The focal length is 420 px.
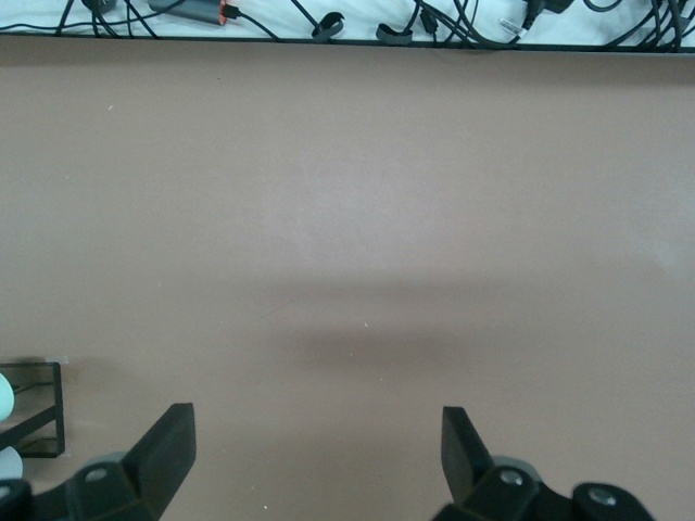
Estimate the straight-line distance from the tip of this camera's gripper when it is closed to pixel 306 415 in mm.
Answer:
448

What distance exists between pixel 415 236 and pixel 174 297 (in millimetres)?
339

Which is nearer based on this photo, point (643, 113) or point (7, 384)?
point (7, 384)

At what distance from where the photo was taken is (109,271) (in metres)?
0.572

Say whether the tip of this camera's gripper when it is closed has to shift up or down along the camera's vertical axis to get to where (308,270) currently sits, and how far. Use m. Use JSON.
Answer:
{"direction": "up", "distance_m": 0.048}

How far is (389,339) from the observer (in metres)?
0.576

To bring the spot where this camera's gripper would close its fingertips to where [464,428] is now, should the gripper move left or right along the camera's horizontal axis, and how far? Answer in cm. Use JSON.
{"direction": "right", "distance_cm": 4.6}

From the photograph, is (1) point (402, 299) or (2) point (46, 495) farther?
(1) point (402, 299)

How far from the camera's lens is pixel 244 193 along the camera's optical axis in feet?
1.853

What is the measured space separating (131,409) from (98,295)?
16.6 centimetres

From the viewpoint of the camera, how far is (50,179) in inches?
22.22

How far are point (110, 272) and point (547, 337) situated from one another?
0.607m

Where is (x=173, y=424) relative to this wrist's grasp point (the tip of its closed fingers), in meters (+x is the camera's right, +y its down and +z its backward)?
(-0.045, -0.008, 0.032)

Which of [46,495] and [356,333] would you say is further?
[356,333]

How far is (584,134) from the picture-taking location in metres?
0.559

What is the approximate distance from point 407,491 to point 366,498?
0.059 meters

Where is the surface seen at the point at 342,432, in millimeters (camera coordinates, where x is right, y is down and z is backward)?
(-11, 237, -584)

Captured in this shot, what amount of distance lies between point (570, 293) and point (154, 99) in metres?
0.620

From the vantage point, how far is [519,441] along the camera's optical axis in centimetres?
58.4

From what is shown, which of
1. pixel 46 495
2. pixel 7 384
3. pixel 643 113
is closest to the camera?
pixel 46 495

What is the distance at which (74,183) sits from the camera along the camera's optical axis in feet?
1.853

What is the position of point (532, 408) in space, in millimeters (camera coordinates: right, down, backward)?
(254, 204, -581)

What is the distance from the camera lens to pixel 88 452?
23.10 inches

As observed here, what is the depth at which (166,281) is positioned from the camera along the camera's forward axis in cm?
57.2

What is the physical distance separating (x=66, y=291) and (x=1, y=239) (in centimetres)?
11.2

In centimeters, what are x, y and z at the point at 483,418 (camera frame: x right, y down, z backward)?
(18.6, 21.8, -58.2)

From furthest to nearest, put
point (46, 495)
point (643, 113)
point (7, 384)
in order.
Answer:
point (643, 113) → point (7, 384) → point (46, 495)
